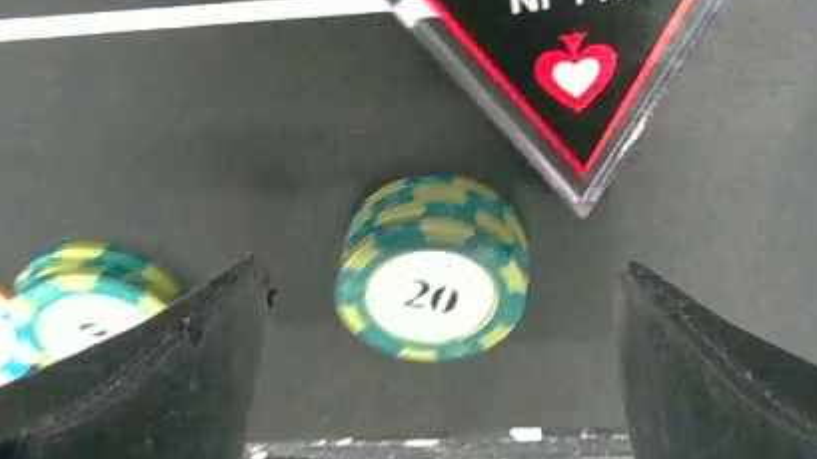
Measure the gap from the fingertips to the green chip @ 430,268. A rough figure will do. -> 0.01 metres
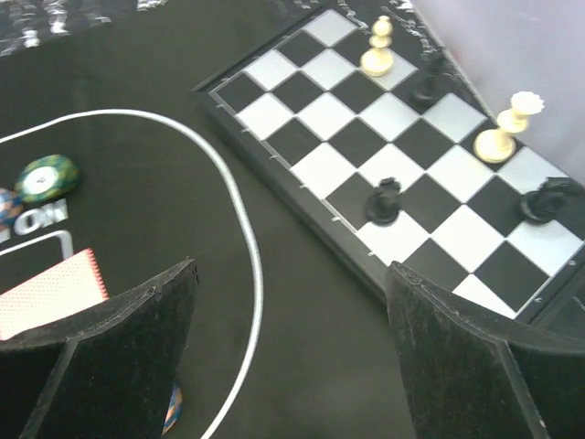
Measure the gap from the fingertips to the chessboard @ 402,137. A rough figure will do. -> 0.18 metres
